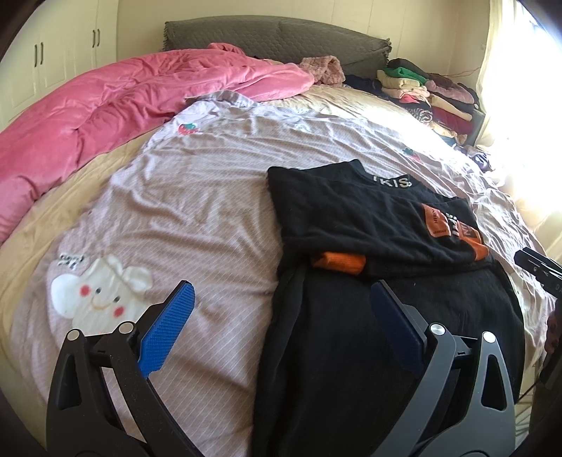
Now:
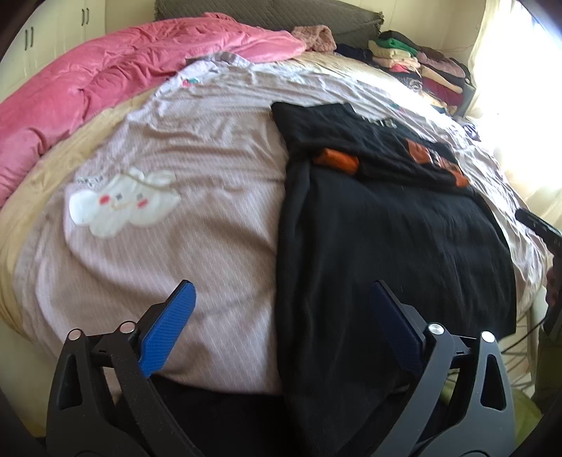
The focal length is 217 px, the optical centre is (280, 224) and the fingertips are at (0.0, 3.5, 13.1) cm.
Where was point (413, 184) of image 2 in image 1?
[426, 273]
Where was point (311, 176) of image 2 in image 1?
[304, 292]
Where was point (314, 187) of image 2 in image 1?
[306, 310]
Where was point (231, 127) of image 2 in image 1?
[219, 204]
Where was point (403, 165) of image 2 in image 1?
[418, 252]
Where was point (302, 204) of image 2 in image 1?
[288, 340]
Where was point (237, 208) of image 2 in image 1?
[213, 345]
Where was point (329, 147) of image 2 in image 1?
[330, 250]
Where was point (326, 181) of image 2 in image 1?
[321, 297]
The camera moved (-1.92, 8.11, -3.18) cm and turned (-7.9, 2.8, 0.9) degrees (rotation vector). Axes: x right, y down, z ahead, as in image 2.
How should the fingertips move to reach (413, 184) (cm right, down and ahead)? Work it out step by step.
Same point in image 1: (426, 273)
Lens distortion: too large to triangulate
Depth ≈ 25.5 cm
Right of the camera ≈ 18.2 cm
Down from the camera ≈ -5.6 cm
From the fingertips = (right, down, depth) - fingertips = (18.2, -5.6, 25.5) - (0.0, 3.5, 13.1) = (18.2, -9.1, 12.4) cm
Between the fingers? no
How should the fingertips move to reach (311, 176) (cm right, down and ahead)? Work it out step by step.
Same point in image 1: (304, 292)
Lens distortion: small
With the camera's turn undone = (304, 292) rotated by (7.9, -2.8, -0.9) degrees = (293, 260)
Disparity in y = 260 - 176 = 84 px
Pixels from centre = 260 - 224 = 36 px
Depth = (focal length · move down - pixels from centre · move ahead) / disparity = (217 · 8.11 - 36 · (-3.18)) / 84 = (1759.87 - (-114.48)) / 84 = 1874.35 / 84 = 22.3 cm
Right of the camera ≈ 3.2 cm
Down from the camera ≈ -5.1 cm
From the fingertips = (right, down, depth) - fingertips = (3.2, -5.1, 22.3) - (0.0, 3.5, 13.1) = (3.2, -8.6, 9.2) cm
Between the fingers? no
